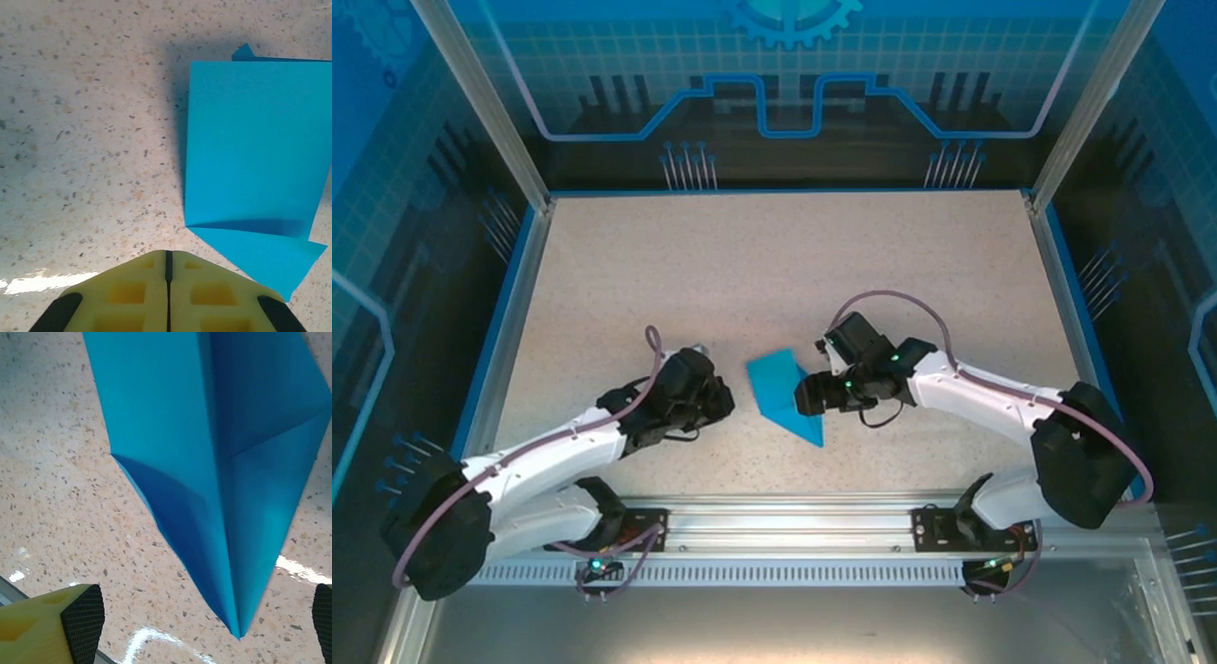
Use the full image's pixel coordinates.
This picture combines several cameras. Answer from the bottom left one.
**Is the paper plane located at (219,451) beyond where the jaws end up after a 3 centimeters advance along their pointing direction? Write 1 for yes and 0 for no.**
1

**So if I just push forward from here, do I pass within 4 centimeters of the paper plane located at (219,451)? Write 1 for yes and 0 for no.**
1

